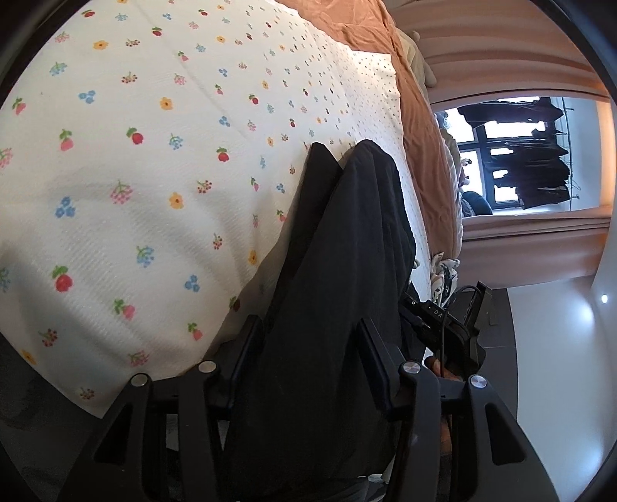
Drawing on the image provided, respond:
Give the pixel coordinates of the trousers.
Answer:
[347, 239]

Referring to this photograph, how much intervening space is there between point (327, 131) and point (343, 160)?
3.5cm

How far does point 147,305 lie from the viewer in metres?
0.065

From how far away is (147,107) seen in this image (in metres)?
0.062

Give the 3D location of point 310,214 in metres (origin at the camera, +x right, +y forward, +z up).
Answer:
(0.002, 0.154, 0.031)

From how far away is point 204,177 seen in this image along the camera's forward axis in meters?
0.089

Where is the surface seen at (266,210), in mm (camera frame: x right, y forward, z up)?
(-22, 123, 27)

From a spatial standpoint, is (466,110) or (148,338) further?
(466,110)

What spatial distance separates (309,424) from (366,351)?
0.043m

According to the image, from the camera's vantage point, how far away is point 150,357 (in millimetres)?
64

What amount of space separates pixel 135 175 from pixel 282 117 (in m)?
0.113

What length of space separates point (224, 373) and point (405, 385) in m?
0.063

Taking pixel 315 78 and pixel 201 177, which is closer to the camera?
pixel 201 177

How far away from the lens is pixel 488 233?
1.403m

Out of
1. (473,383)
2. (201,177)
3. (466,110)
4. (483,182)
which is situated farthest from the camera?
(483,182)

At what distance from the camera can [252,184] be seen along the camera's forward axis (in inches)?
4.49

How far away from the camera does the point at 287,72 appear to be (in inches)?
5.96

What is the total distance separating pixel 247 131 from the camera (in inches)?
4.41

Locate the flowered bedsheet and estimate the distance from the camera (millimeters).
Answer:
(135, 162), 61 millimeters
